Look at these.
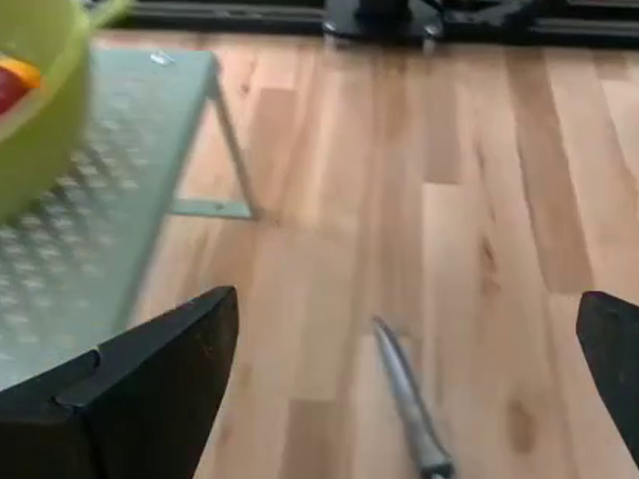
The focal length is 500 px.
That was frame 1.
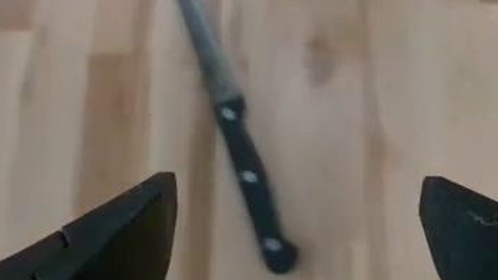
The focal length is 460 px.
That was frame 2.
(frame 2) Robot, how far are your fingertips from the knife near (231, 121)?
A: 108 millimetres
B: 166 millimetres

B

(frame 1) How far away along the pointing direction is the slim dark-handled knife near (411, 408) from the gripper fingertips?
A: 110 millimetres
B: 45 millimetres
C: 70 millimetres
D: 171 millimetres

D

